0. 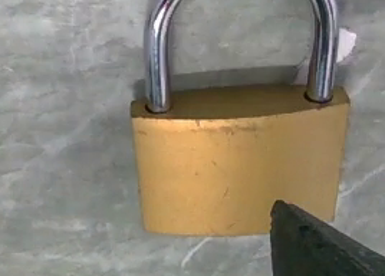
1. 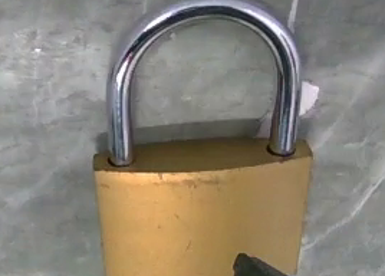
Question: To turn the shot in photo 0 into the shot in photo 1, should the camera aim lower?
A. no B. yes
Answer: A

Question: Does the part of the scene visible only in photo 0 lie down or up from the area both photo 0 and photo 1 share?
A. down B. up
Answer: A

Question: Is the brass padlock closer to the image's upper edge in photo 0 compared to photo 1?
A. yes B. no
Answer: A

